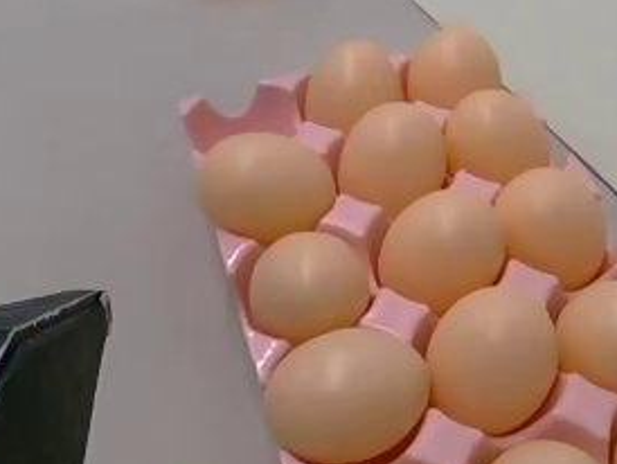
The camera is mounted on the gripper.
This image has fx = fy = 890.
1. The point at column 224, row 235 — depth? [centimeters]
The point at column 224, row 235 sits about 31.7 cm away.
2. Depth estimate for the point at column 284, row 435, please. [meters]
Depth: 0.256 m.
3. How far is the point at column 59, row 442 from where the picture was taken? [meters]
The camera is 0.083 m from the point at column 59, row 442.
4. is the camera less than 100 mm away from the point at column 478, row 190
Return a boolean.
False
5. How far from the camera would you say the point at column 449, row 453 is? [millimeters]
The camera is 248 mm from the point at column 449, row 453.
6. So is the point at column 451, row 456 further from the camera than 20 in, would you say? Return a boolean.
False
